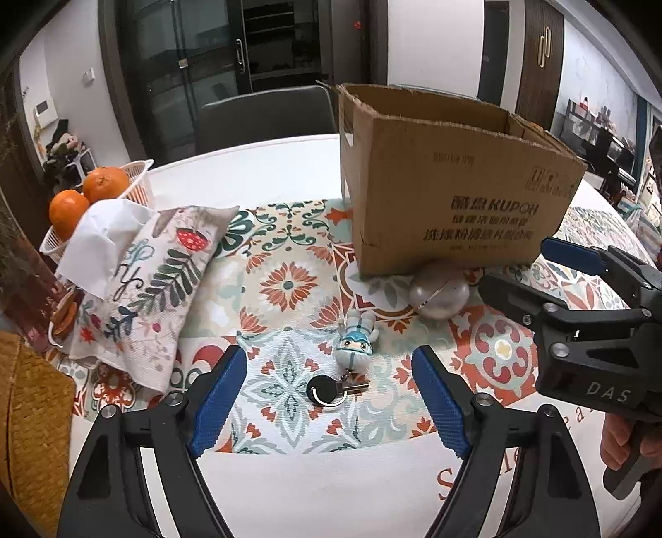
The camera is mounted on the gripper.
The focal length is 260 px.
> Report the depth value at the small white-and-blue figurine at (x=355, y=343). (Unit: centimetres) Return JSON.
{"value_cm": 16.9}
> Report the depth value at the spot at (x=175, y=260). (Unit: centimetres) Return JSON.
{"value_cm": 20.0}
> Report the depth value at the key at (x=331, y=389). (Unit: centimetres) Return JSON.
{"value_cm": 16.6}
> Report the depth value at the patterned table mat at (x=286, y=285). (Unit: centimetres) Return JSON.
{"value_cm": 23.6}
